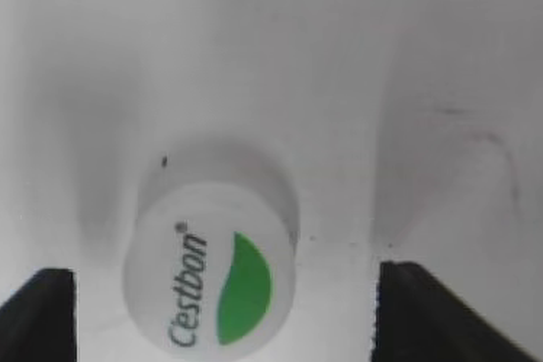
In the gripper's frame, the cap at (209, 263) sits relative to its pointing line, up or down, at 0.7cm up.
